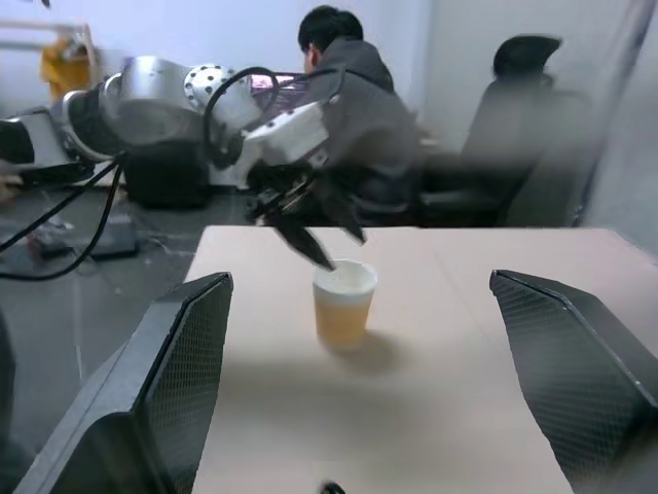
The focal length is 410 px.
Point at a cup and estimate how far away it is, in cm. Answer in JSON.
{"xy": [343, 292], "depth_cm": 42.3}
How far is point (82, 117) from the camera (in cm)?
34.3
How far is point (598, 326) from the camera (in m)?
0.070
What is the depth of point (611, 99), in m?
0.869
